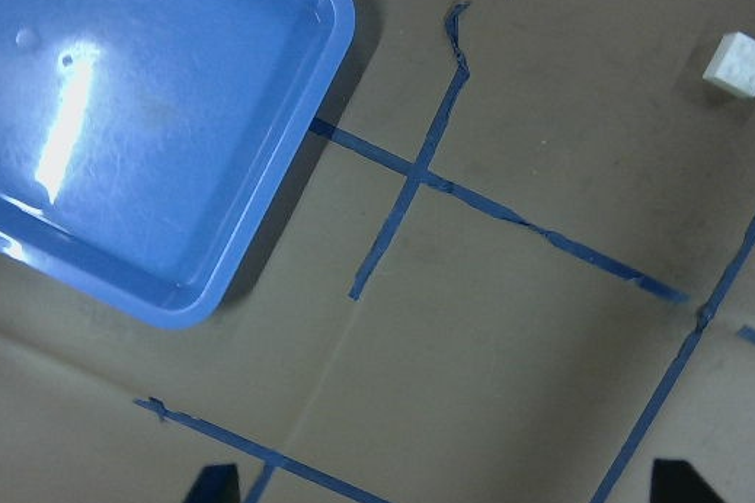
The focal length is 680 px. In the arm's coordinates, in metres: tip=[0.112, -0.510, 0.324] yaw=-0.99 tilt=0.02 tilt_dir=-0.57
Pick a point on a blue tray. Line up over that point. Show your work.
Blue tray: at (134, 53)
Going straight down, the gripper lands at: (399, 268)
Offset right in the image: about -0.178 m
Offset up in the image: about 0.154 m
Image right, in the arm's axes = (cos(yaw), sin(yaw)) = (cos(-0.99), sin(-0.99)) = (0.549, -0.836)
Image up, in the arm's axes = (-sin(yaw), cos(yaw)) = (0.836, 0.549)
Move = offset right * image right + offset up * image up = -0.178 * (0.549, -0.836) + 0.154 * (0.836, 0.549) = (0.031, 0.233) m
New position = tip + move = (0.112, -0.510) + (0.031, 0.233) = (0.143, -0.277) m
Length of the move = sqrt(0.031^2 + 0.233^2) = 0.235 m
Lined up before the move (within 0.02 m)? 0.235 >= 0.02, so no
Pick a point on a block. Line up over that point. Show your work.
Block: at (742, 63)
Going straight down, the gripper lands at: (399, 268)
Offset right in the image: about 0.230 m
Offset up in the image: about 0.137 m
Image right, in the arm's axes = (cos(yaw), sin(yaw)) = (cos(-0.99), sin(-0.99)) = (0.549, -0.836)
Image up, in the arm's axes = (-sin(yaw), cos(yaw)) = (0.836, 0.549)
Move = offset right * image right + offset up * image up = 0.230 * (0.549, -0.836) + 0.137 * (0.836, 0.549) = (0.241, -0.117) m
New position = tip + move = (0.112, -0.510) + (0.241, -0.117) = (0.353, -0.627) m
Length of the move = sqrt(0.241^2 + (-0.117)^2) = 0.268 m
Lined up before the move (within 0.02 m)? 0.268 >= 0.02, so no
